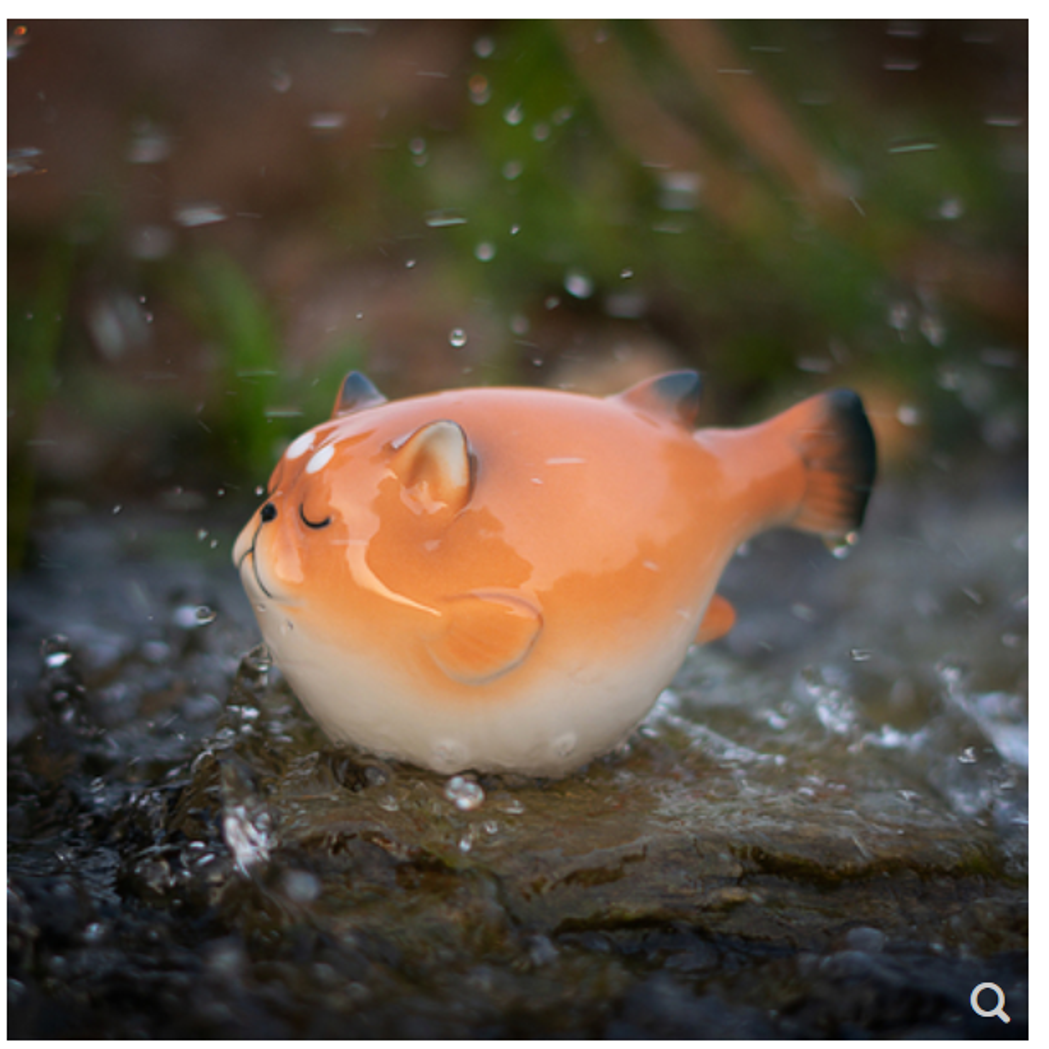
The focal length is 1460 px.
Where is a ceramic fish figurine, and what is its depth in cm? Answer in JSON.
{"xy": [525, 556], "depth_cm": 22.5}
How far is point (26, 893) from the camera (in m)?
0.23
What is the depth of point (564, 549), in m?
0.23
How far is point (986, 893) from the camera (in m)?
0.24
